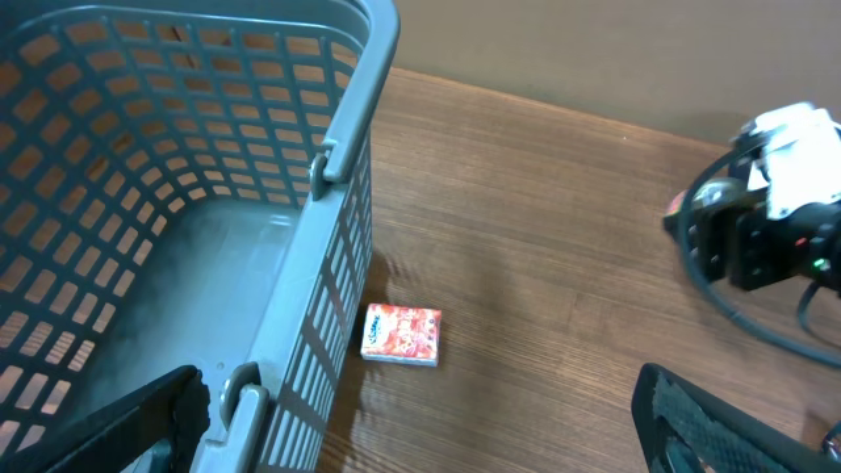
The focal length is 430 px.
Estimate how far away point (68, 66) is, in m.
0.333
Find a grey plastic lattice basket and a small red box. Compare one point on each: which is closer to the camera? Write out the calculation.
Grey plastic lattice basket: at (185, 250), depth ≈ 45.7 cm
Small red box: at (401, 327), depth ≈ 41.1 cm
Compare the depths: 41.1 < 45.7
Closer to the camera: small red box
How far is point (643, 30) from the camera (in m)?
0.506
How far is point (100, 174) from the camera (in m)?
0.388
